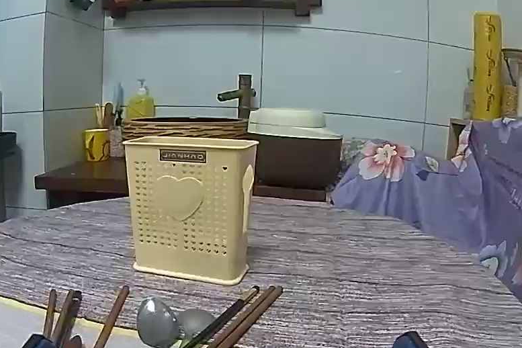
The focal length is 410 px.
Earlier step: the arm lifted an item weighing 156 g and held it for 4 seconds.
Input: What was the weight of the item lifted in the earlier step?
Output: The item weighed 156 g.
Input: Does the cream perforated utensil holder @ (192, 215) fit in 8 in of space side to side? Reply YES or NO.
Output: YES
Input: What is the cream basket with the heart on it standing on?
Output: The table with the grey streaked covering
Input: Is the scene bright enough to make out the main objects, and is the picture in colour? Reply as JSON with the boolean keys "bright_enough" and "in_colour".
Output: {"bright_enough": true, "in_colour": true}
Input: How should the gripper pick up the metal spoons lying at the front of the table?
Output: Grip one spoon at a time by its handle and lift it gently so the nearby sticks aren't knocked.
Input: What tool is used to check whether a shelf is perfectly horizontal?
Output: A spirit level
